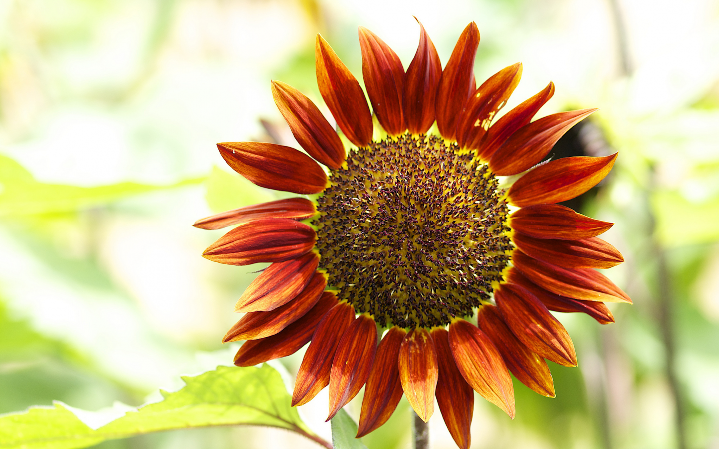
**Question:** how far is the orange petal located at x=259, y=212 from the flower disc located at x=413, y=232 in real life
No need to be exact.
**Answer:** Looks like 5 cm.

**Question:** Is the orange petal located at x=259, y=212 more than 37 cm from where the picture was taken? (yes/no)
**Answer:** no

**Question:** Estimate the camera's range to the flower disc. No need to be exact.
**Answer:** 26 cm, roughly.

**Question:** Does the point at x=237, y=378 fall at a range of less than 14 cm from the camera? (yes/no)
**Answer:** no

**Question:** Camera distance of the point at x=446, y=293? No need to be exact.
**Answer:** The depth is 26 cm.

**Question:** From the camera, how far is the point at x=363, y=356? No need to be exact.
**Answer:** Estimated at 25 cm.

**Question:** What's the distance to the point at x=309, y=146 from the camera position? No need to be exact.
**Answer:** The depth is 26 cm.

